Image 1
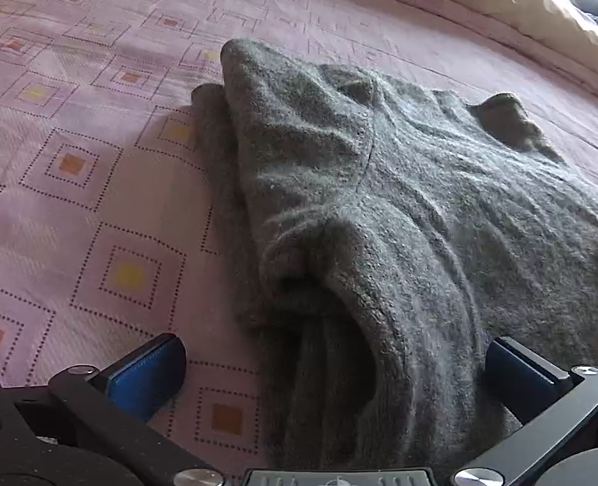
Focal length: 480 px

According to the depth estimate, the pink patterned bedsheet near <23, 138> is one hundred seventy-nine millimetres from the camera.
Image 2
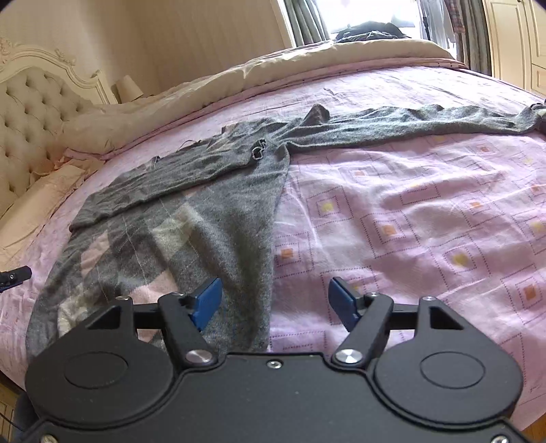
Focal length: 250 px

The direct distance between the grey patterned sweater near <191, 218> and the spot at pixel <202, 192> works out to fifty-two millimetres.
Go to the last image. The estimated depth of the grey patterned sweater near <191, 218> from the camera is two hundred fifty-four millimetres.
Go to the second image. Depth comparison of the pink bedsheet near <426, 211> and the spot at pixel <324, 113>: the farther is the spot at pixel <324, 113>.
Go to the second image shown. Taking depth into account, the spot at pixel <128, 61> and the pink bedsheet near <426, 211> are two thousand five hundred seventy-five millimetres apart.
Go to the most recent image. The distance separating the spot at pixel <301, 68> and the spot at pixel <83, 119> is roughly nine hundred sixty millimetres.
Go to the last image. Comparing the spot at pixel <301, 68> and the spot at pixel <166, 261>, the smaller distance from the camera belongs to the spot at pixel <166, 261>.
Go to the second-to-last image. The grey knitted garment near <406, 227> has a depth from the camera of one hundred fifty millimetres.
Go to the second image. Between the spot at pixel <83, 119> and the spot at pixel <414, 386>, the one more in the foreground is the spot at pixel <414, 386>.
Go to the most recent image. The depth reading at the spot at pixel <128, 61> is one thousand six hundred ninety-one millimetres.
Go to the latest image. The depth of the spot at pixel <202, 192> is two hundred ninety-six millimetres.
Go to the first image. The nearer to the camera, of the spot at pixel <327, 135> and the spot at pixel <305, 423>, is the spot at pixel <305, 423>.
